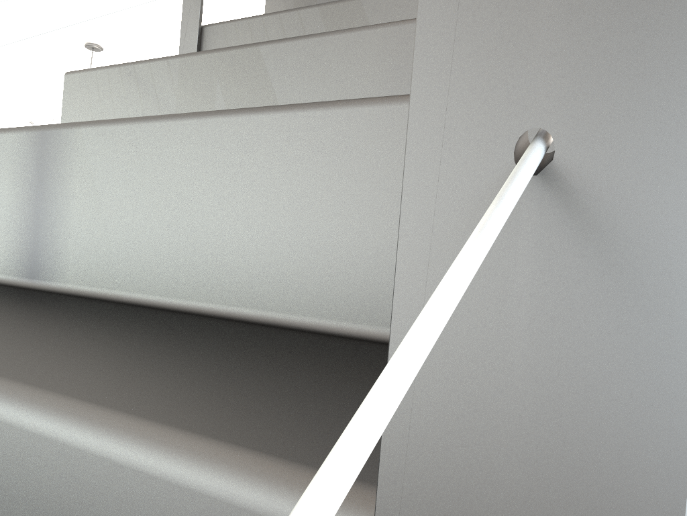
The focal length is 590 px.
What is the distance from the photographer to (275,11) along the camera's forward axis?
1.38m

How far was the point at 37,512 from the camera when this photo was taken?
0.57 feet

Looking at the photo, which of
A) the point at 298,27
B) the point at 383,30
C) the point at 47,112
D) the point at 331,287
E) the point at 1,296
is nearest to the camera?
the point at 331,287

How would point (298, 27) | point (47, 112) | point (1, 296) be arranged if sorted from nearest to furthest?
point (1, 296)
point (298, 27)
point (47, 112)

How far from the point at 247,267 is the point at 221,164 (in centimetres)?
9

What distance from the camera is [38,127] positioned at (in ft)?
1.97

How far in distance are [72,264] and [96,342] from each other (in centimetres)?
31

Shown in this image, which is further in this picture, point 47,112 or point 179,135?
point 47,112

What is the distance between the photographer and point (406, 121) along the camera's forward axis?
15.4 inches

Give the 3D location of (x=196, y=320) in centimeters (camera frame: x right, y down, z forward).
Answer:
(-11, 3, 43)

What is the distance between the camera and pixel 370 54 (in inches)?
27.1

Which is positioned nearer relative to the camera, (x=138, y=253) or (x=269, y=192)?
(x=269, y=192)

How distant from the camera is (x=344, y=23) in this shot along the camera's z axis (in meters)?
1.00

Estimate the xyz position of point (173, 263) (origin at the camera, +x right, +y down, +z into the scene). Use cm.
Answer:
(-14, -1, 50)

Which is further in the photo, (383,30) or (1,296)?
(383,30)

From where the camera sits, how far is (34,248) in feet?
1.95

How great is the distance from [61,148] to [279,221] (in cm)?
28

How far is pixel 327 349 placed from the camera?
1.10 feet

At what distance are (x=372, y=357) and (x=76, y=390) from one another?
164mm

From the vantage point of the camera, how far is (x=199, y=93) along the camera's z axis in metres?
0.82

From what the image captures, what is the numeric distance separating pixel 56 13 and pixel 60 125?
7.89 feet

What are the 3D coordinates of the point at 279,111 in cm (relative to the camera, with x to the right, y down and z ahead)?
(-5, -12, 44)

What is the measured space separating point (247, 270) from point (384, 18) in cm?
66
